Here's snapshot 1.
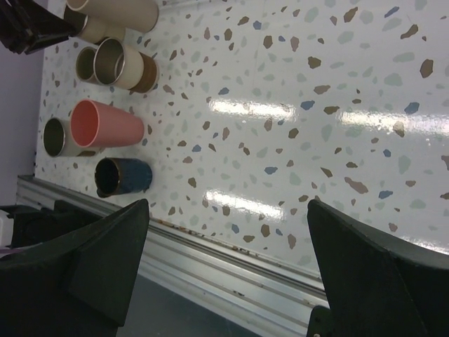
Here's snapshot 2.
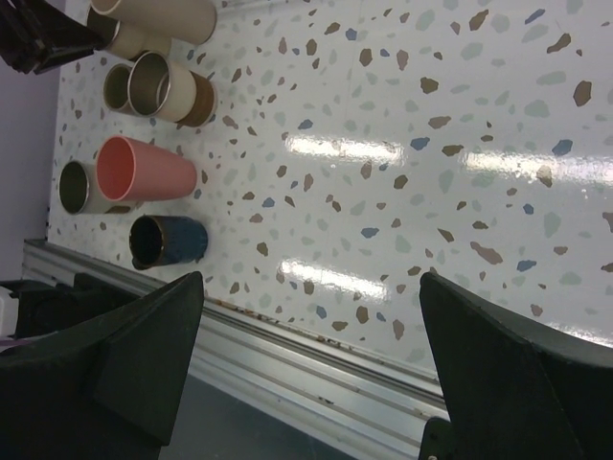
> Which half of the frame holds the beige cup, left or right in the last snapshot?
Left
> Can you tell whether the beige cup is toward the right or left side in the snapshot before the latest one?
Left
